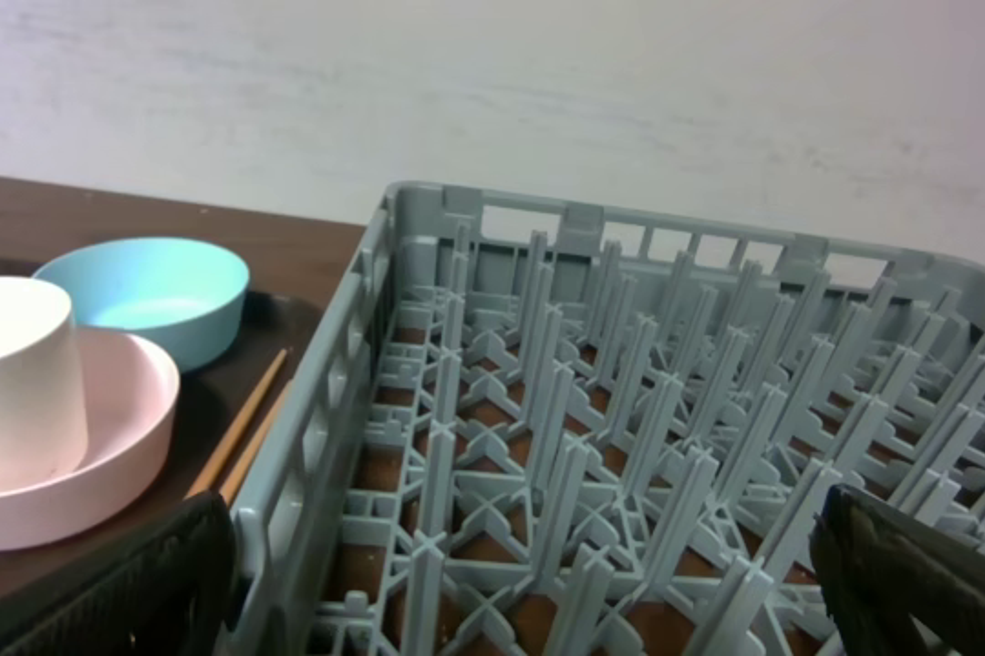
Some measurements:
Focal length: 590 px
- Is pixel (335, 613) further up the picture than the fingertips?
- nope
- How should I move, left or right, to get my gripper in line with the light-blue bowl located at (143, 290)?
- left
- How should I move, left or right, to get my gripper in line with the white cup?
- left
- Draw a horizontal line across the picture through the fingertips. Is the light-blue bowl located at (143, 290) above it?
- yep
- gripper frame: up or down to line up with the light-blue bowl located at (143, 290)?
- down
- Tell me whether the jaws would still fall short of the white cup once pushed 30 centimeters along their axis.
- nope
